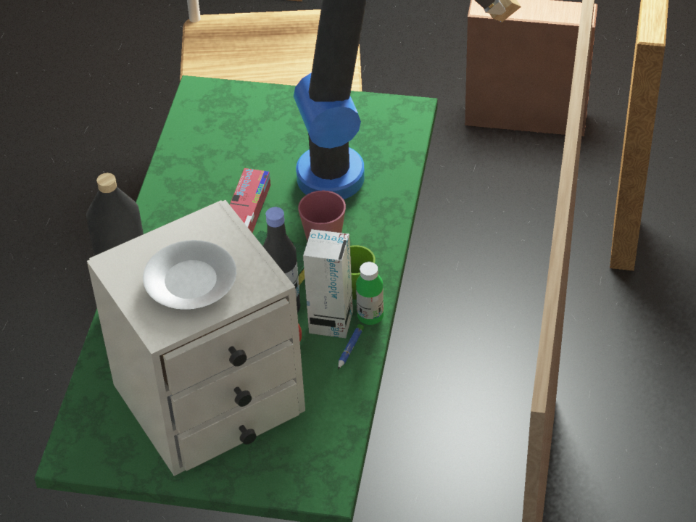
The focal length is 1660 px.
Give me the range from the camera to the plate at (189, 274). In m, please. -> About 2.53 meters
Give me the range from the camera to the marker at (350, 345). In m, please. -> About 2.82 meters
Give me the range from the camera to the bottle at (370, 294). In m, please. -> About 2.80 meters
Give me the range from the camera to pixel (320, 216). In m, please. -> About 3.00 meters
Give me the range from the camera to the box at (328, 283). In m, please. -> About 2.75 meters
